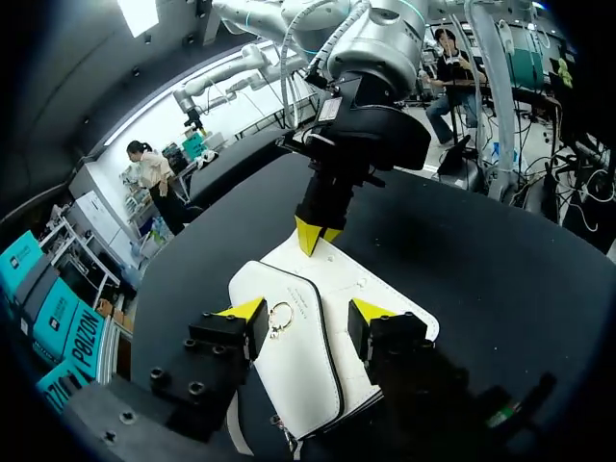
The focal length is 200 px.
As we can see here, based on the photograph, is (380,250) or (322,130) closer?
(322,130)

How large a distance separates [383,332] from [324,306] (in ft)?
0.304

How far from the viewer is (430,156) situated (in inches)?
64.15

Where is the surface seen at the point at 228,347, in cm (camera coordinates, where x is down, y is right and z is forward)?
(4.7, -3.1, 6.6)

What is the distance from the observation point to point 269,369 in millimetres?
134

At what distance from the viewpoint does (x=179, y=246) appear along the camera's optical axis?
0.542m

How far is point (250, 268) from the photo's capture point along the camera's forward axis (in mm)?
225

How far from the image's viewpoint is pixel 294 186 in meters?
0.470

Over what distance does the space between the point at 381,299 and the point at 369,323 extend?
0.066 meters

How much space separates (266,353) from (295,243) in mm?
129

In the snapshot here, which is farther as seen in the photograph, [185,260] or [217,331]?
[185,260]

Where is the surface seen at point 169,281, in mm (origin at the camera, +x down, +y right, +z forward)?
(130, -342, 411)

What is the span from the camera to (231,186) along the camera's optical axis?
1.020 metres

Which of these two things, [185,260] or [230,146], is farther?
[230,146]

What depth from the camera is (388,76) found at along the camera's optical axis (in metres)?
0.139

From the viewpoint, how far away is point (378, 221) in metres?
0.272

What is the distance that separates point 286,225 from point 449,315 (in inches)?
11.46
